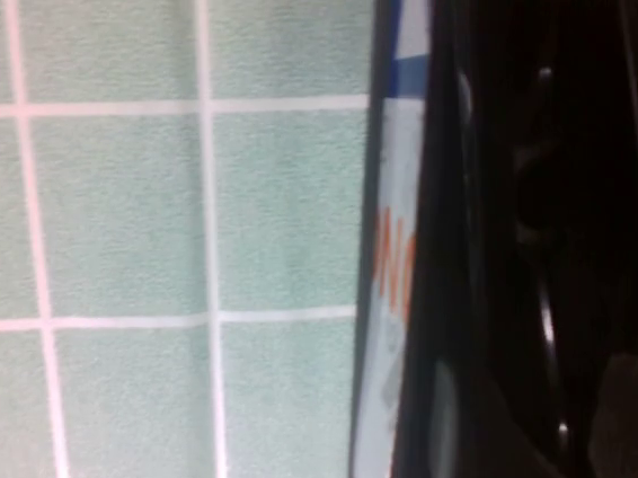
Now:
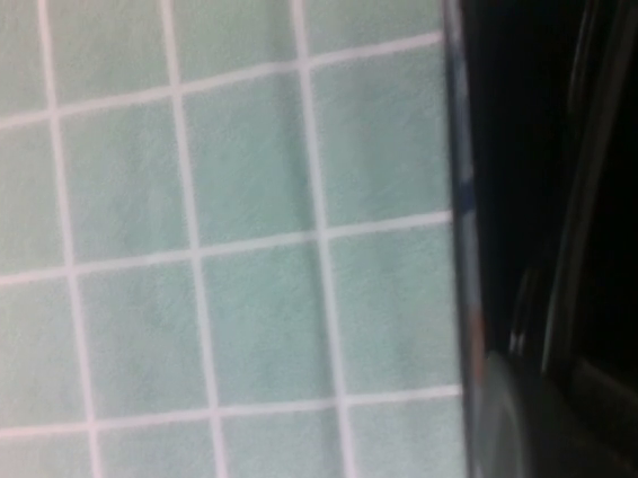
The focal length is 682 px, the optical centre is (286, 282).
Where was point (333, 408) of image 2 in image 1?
[204, 326]
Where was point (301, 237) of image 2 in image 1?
[178, 108]
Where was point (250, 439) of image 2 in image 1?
[94, 357]
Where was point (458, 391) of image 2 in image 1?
[351, 313]
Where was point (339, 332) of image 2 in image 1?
[218, 235]
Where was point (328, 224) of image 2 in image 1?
[215, 94]
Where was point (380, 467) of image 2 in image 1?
[253, 392]
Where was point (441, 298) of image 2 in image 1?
[346, 203]
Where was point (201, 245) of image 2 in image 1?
[30, 100]
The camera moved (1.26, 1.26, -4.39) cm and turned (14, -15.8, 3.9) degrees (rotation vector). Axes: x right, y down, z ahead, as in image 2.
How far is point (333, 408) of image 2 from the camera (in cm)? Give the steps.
Match in image 1: (204, 326)
Lens distortion: small
Without the rotation = (204, 326) rotated by (-14, 15.8, -3.9) degrees = (404, 501)
Shift in y = 501 - 408 = 93 px
Pixels from centre = 501 - 282 = 219 px
Depth = (focal length · move down - pixels from centre · move ahead) / shift = (682 · 1.26 - 219 · (-4.39)) / 93 = (859.32 - (-961.41)) / 93 = 1820.73 / 93 = 19.6 cm
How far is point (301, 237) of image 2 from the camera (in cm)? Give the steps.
Match in image 1: (178, 108)
Lens distortion: small
Without the rotation = (178, 108) rotated by (-14, 15.8, -3.9) degrees = (363, 281)
Shift in x = 363 - 301 = 62 px
Pixels from centre = 363 - 286 = 77 px
Depth = (focal length · move right - pixels from centre · move ahead) / shift = (682 · 1.26 - 77 · (-4.39)) / 62 = (859.32 - (-338.03)) / 62 = 1197.35 / 62 = 19.3 cm
